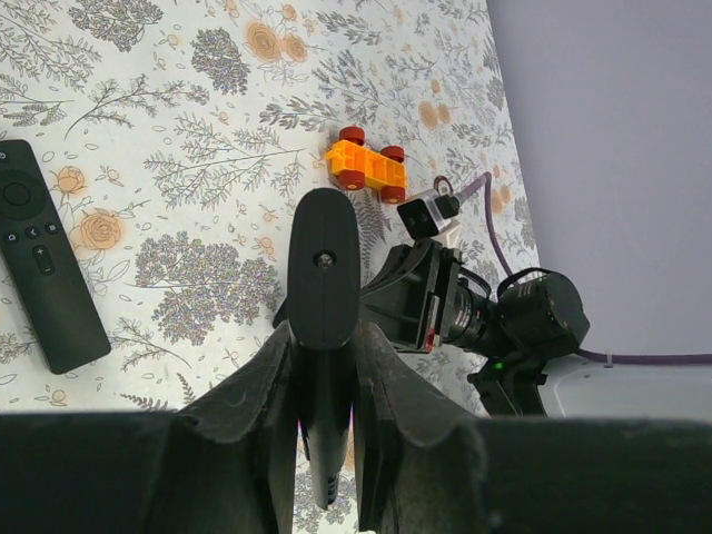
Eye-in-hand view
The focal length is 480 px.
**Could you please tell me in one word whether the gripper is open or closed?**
Closed

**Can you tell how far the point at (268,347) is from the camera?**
11.5 cm

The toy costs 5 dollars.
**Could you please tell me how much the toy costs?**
The toy costs 5 dollars.

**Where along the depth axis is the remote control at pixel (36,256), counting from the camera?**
29.3 cm

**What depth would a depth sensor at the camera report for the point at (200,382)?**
37.1 cm

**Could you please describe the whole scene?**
A dark gripper reaches in from the bottom of the view, over a white surface printed with plants and flowers. A black remote control lies on the left, and a small yellow-orange toy with red wheels sits near the top centre. On the right there is black equipment with a purple cable, next to a plain greyish-purple area.

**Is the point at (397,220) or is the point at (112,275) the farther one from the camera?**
the point at (397,220)

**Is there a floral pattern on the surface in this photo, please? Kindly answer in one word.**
Yes

